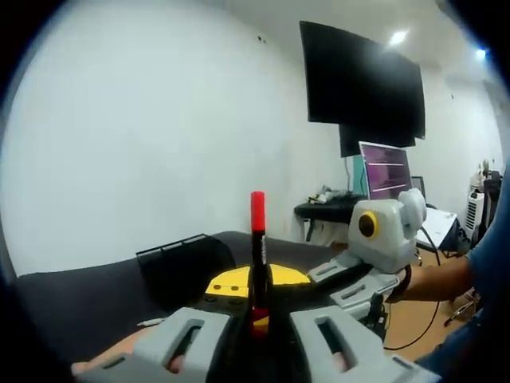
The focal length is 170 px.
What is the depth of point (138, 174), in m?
0.520
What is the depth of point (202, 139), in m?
0.738
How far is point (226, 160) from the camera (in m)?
0.846
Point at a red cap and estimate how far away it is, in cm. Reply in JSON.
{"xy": [260, 219], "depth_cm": 11.5}
